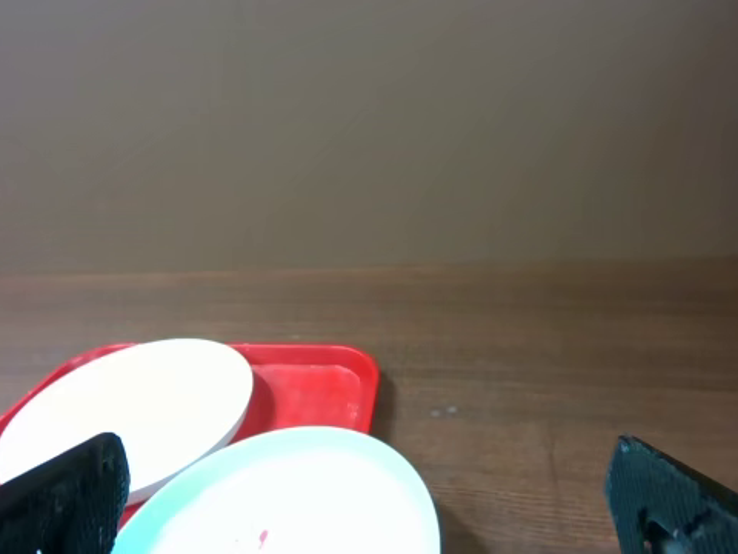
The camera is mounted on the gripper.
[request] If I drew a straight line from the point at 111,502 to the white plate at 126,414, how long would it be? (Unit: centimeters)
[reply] 34.2 cm.
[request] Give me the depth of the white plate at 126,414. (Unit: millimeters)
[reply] 391 mm.
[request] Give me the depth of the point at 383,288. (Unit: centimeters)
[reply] 57.4 cm.
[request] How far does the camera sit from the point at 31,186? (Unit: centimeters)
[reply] 65.1 cm.
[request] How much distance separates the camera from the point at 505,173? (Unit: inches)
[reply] 22.1 in.
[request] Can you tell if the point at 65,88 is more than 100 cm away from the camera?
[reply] No.
